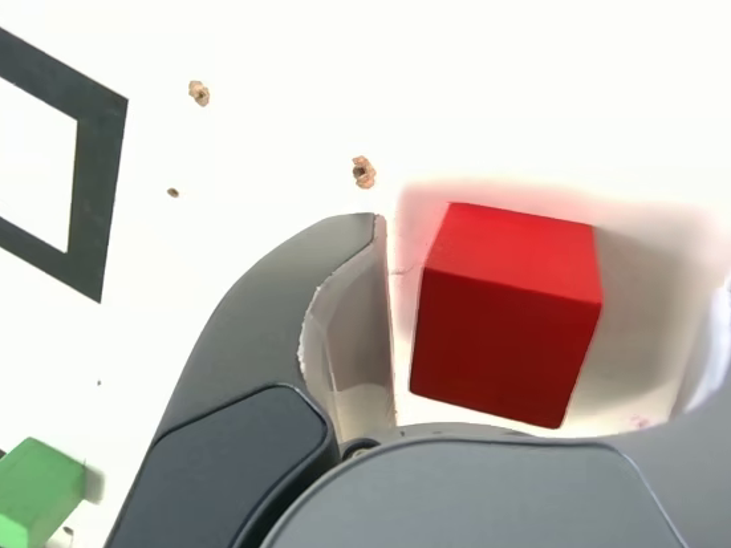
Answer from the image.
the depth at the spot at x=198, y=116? Approx. 162 mm.
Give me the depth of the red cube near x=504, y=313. Approx. 118 mm.
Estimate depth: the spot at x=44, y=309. Approx. 238 mm.
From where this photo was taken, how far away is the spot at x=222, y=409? Approx. 72 mm.
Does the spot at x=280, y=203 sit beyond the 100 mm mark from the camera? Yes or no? Yes.
